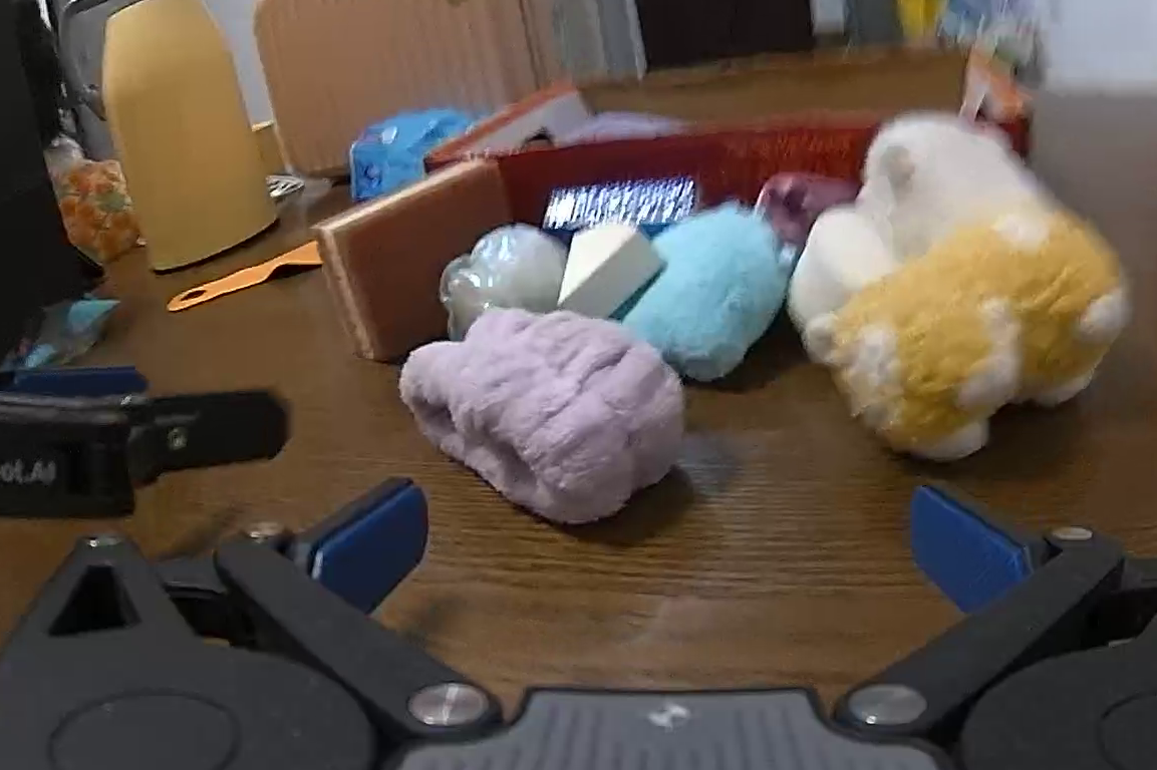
Suppose the image were accidentally flipped horizontally. Would the tall yellow flask then show up to the left or right of the lilac cloth pouch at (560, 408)?
right

If a grayscale depth render shows close things white and distant things black, which would be blacker, the lilac cloth pouch or the tall yellow flask?
the tall yellow flask

If a person described the lilac cloth pouch as being to the left of the tall yellow flask here, did they make an error?
yes

